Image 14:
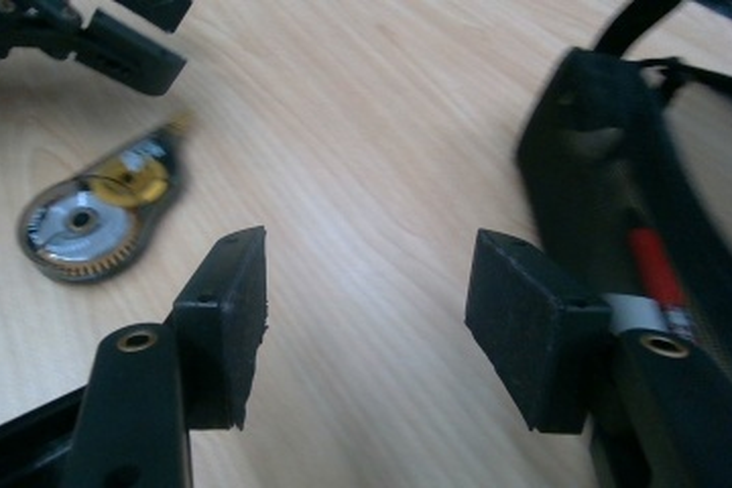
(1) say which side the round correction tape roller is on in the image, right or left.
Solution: Left
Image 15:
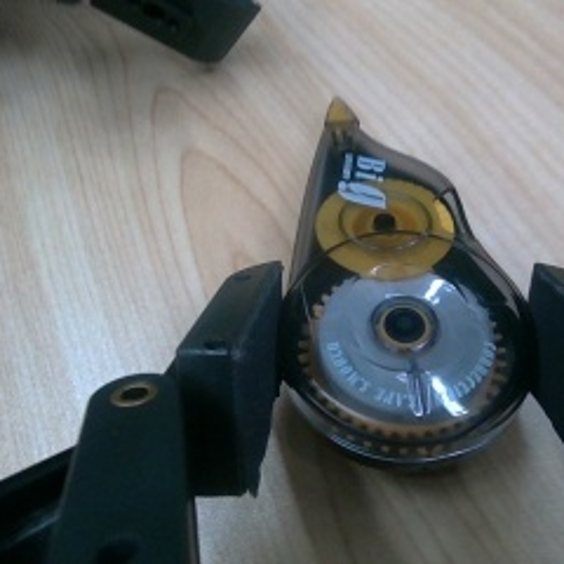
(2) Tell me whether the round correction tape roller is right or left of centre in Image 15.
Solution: Right
